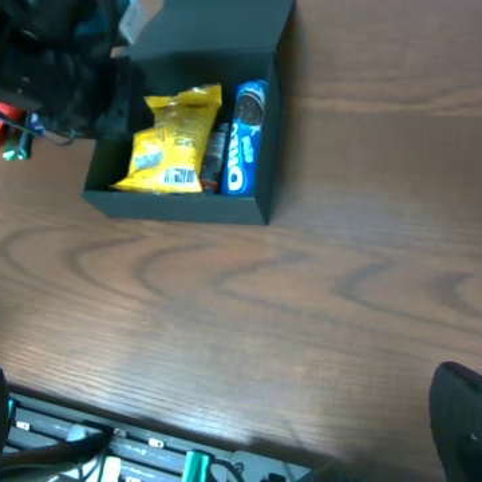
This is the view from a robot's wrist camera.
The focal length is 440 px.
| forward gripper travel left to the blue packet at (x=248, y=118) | 0.432 metres. |
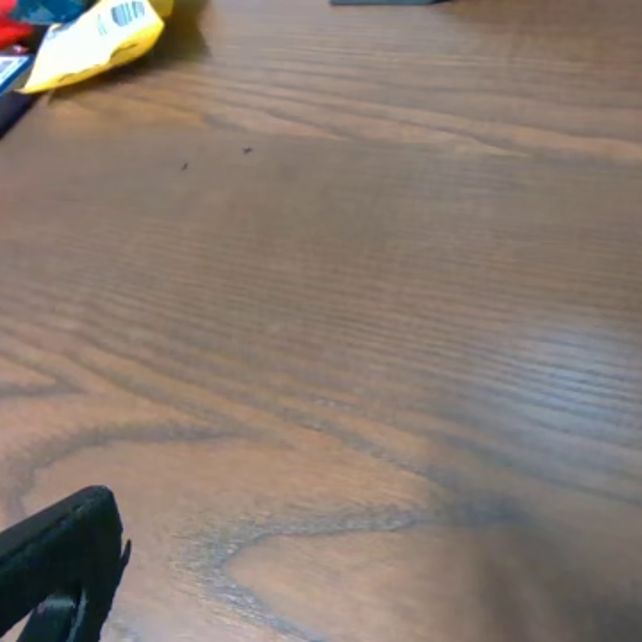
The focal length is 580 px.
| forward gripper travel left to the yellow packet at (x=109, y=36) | 0.340 metres. |
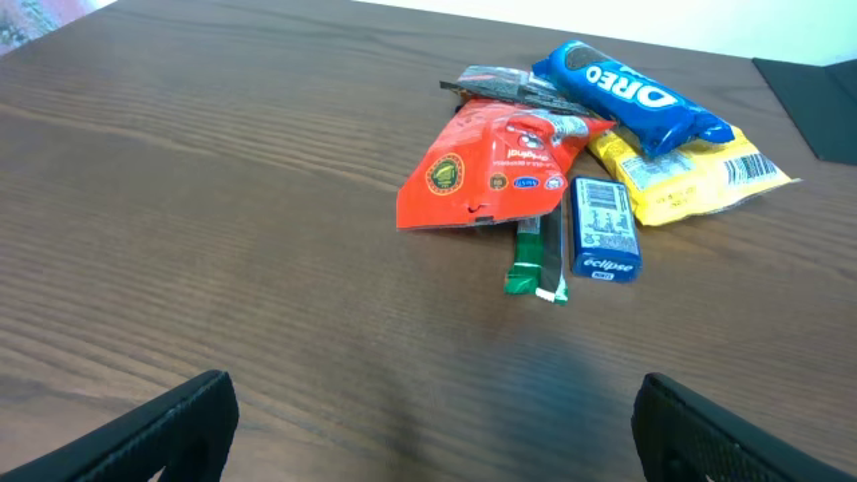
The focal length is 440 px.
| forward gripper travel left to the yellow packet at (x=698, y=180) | 0.216 metres. |
